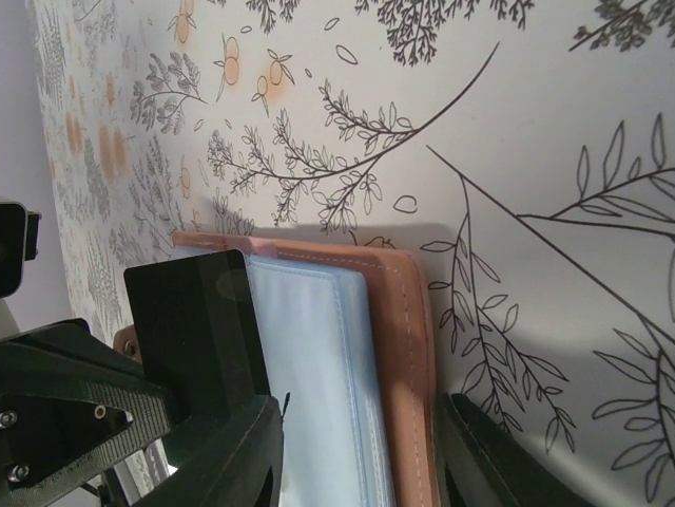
Checking: how far is point 40,346 from my camera right now? Tell me briefly.
Answer:
Looks like 18.9 cm.
How much distance separates the camera from point 311,123? Tell me briefly.
Answer:
Maybe 12.1 cm.
Estimate depth: point 495,304. Tell me briefly.
Answer:
Close to 8.3 cm.
Give the depth of point 64,381 relative to the camera. Tell me briefly.
Answer:
Its depth is about 17.1 cm.
Could you tell me how far apart point 349,134 and point 495,304 really are? Tell me briefly.
Answer:
Straight line: 5.3 cm.
How far away does point 461,245 sit from the point where this was shot? Tell me briefly.
Answer:
Looks like 8.7 cm.
Between point 461,245 and point 40,346, what's the distance? Tell me briefly.
Answer:
Around 18.2 cm.
Give me the depth of point 311,222. Tell me briefly.
Answer:
Roughly 12.8 cm from the viewpoint.
